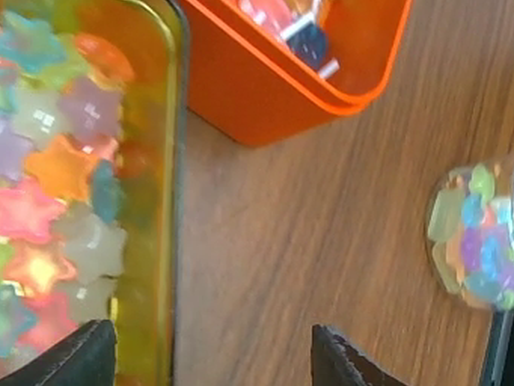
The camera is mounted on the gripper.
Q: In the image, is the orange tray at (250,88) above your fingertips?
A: yes
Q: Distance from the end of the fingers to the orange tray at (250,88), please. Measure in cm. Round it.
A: 9 cm
